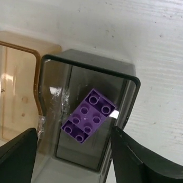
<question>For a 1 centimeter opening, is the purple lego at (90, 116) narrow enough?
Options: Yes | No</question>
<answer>No</answer>
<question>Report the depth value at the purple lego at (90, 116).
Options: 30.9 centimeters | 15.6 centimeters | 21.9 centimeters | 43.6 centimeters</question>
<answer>21.9 centimeters</answer>
